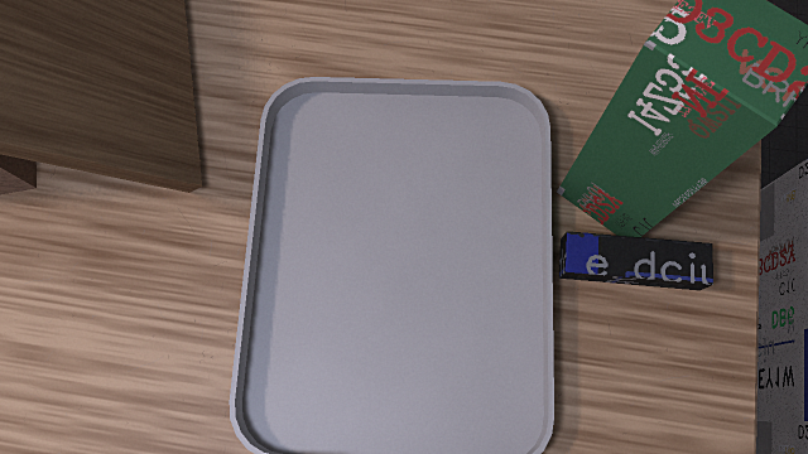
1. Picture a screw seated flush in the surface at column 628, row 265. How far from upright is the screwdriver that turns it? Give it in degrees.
0
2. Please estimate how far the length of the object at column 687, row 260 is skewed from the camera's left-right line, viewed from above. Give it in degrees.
6
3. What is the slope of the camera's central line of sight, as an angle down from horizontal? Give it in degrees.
74
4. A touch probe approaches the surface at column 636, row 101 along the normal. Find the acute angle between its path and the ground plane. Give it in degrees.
0
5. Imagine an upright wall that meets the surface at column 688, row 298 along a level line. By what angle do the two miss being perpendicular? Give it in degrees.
0
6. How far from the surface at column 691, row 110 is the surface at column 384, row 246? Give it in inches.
6.9
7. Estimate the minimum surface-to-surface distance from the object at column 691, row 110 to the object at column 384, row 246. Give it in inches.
0.2
